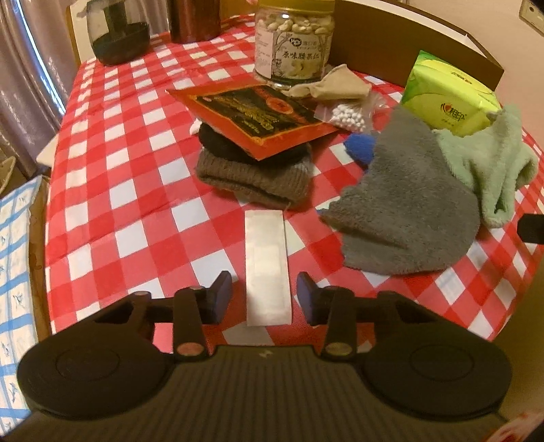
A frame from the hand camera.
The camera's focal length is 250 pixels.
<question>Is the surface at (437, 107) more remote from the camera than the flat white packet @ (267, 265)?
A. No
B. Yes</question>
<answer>B</answer>
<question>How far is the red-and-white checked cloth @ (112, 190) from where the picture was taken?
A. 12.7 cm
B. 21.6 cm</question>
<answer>B</answer>
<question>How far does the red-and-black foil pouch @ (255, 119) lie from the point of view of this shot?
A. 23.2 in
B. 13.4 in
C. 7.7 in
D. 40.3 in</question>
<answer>C</answer>
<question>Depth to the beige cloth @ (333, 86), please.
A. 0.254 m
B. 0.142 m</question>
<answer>A</answer>
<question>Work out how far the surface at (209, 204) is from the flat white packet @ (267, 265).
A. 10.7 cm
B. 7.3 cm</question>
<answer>B</answer>
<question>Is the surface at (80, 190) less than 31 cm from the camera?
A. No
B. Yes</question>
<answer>B</answer>
